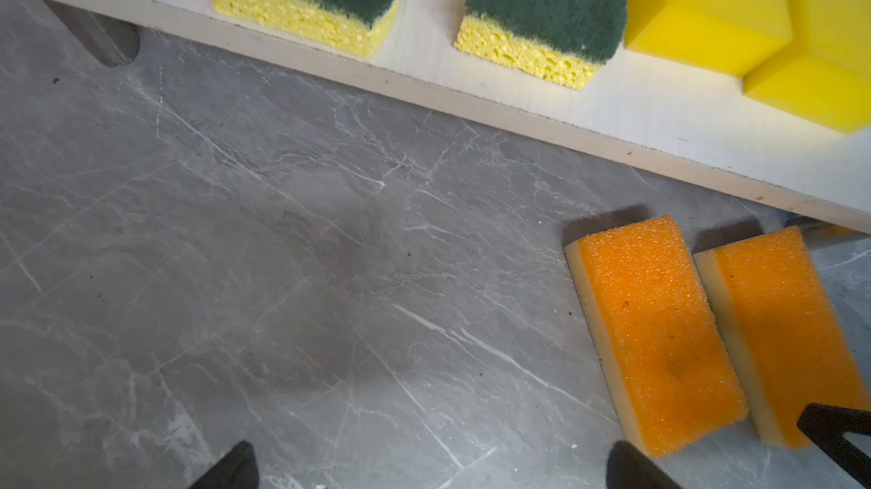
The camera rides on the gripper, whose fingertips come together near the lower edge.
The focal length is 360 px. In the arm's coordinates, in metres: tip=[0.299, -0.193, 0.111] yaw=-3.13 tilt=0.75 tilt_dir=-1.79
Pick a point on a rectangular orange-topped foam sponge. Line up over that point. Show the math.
Rectangular orange-topped foam sponge: at (671, 379)
Spot straight below the gripper: (390, 414)
Offset right in the image ≈ 0.153 m
Offset up in the image ≈ 0.014 m
Image right, in the arm's axes = (cos(yaw), sin(yaw)) = (cos(-3.13), sin(-3.13)) = (-1.000, -0.012)
Image up, in the arm's axes = (-sin(yaw), cos(yaw)) = (0.012, -1.000)
Move = offset right * image right + offset up * image up = 0.153 * (-1.000, -0.012) + 0.014 * (0.012, -1.000) = (-0.153, -0.016) m
Goal = tip + move = (0.299, -0.193) + (-0.153, -0.016) = (0.146, -0.209) m
Distance to move = sqrt((-0.153)^2 + (-0.016)^2) = 0.154 m
Lined up before the move (within 0.02 m)? 0.154 >= 0.02, so no
